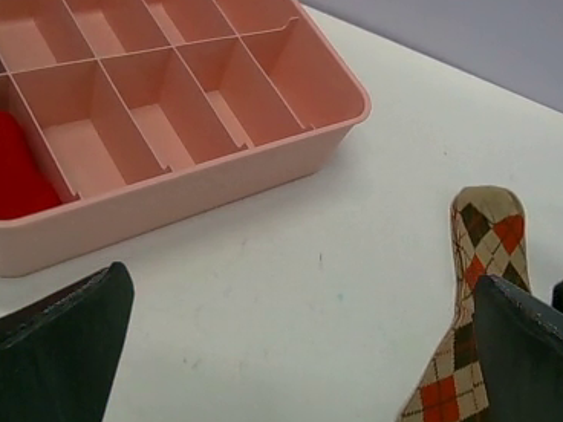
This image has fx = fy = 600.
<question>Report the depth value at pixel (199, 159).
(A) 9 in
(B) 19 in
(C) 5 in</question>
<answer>B</answer>
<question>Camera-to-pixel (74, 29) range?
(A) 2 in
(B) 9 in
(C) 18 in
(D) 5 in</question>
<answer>C</answer>
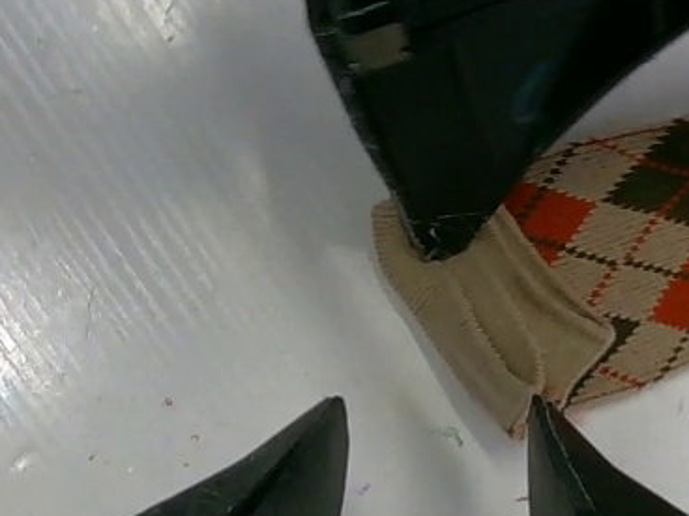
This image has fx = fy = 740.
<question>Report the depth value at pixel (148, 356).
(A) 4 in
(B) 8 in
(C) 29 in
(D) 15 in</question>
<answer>B</answer>
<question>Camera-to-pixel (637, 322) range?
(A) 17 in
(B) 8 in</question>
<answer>B</answer>
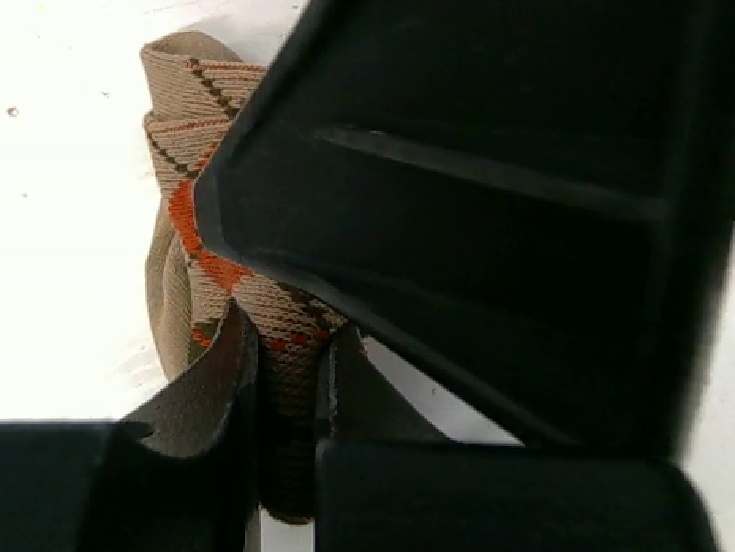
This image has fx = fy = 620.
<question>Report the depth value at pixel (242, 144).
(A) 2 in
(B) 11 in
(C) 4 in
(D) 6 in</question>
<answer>C</answer>
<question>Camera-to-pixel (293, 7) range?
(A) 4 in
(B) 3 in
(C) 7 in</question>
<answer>C</answer>
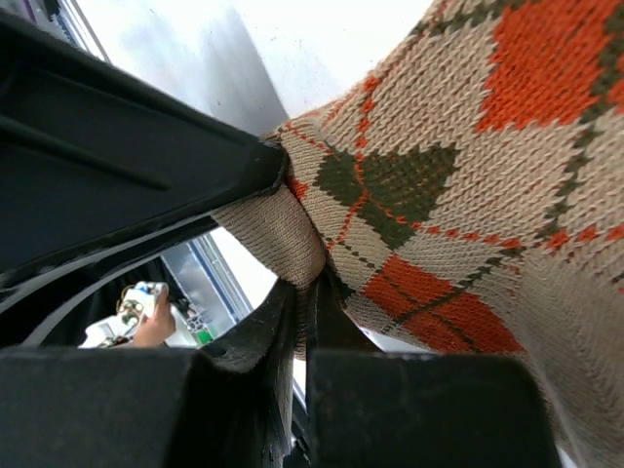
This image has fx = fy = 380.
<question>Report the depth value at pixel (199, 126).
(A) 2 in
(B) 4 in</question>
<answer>B</answer>
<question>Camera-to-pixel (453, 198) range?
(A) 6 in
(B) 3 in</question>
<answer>B</answer>
